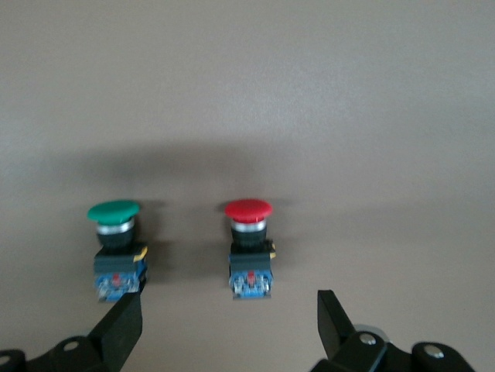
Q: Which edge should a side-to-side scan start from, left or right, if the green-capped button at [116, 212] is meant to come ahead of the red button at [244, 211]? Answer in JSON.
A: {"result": "left"}
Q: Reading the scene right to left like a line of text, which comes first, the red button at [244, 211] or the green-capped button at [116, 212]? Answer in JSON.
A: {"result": "the red button"}
